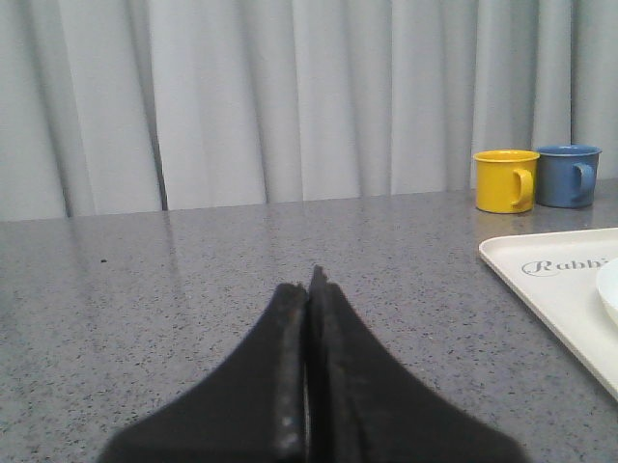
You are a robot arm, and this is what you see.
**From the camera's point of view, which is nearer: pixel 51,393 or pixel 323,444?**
pixel 323,444

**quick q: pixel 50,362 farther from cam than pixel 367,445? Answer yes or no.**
yes

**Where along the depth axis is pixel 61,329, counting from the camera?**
38.0 centimeters

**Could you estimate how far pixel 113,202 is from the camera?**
72.2 centimeters

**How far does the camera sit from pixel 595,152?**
57.5 centimeters

